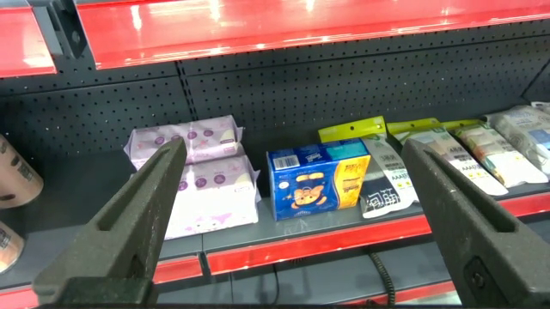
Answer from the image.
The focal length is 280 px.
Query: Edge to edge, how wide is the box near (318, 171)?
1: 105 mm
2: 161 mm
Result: 2
